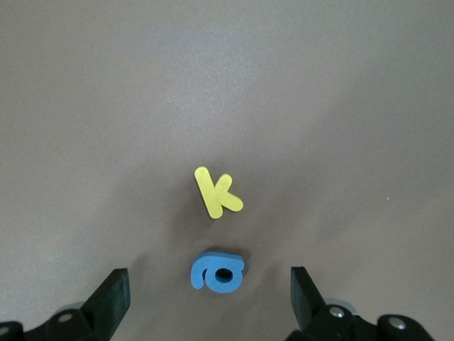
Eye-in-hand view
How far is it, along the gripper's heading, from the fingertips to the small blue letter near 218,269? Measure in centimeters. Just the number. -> 0.9
